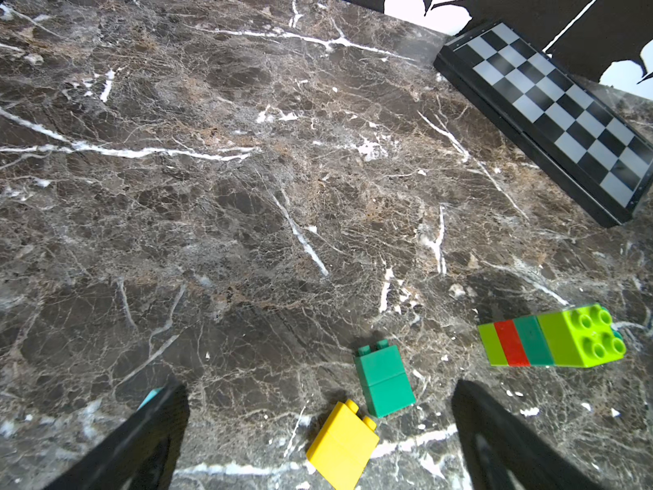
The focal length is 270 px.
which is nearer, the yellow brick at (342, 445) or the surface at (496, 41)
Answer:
Looks like the yellow brick at (342, 445).
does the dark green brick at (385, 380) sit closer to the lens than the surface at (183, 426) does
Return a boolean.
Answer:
false
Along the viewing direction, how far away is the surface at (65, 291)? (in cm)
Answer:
Its depth is about 19.0cm.
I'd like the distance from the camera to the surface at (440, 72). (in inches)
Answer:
14.7in, roughly.
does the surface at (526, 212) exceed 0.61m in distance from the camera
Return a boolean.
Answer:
false
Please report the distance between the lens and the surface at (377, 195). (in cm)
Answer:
About 28.0cm.
